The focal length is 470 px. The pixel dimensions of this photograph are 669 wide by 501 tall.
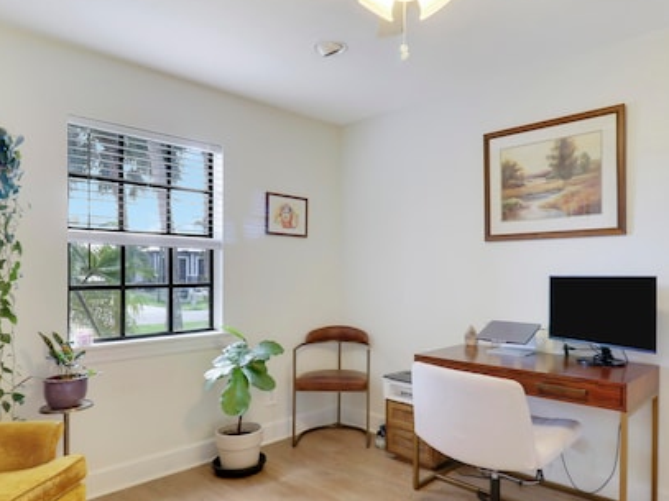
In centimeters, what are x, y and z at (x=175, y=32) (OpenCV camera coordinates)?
(-83, -115, 266)

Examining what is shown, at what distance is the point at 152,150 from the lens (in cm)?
327

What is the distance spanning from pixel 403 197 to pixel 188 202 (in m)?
1.59

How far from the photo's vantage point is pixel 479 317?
318cm

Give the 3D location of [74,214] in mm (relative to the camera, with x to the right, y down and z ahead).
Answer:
(-1509, -203, 2950)

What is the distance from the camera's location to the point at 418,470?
2807mm

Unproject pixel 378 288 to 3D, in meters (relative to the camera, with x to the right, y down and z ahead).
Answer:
(0.38, 0.32, 3.89)

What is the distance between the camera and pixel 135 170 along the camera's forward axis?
10.5 feet

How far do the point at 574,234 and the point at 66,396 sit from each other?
292cm

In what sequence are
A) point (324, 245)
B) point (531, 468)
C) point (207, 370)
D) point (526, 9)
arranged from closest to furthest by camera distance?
point (531, 468), point (526, 9), point (207, 370), point (324, 245)

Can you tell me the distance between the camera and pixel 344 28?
2554 millimetres

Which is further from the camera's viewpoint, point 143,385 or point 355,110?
point 355,110

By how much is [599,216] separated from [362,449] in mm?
2301

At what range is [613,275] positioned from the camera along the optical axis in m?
2.57

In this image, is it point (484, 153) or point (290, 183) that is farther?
point (290, 183)

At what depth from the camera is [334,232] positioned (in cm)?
421

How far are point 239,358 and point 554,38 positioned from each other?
105 inches

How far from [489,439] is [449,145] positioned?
2.14m

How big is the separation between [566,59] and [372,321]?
2.33 meters

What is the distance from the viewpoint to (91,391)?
2.88 meters

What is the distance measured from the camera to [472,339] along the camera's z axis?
2.96 metres

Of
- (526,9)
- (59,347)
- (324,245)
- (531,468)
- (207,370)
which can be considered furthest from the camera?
(324,245)

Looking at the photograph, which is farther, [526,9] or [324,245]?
[324,245]
